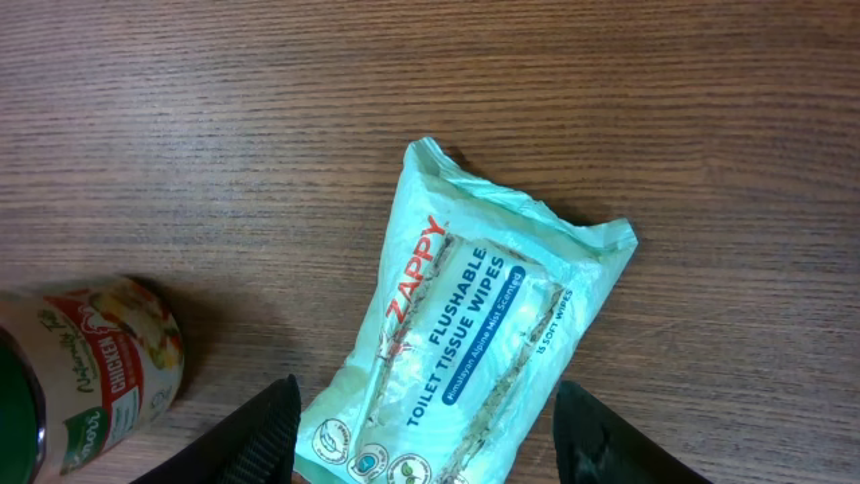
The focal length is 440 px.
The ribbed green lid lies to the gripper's left.
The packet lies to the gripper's right.
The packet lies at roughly 5.1 inches from the camera.
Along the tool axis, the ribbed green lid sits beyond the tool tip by 0.5 inches.
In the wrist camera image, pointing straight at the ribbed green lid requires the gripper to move down.
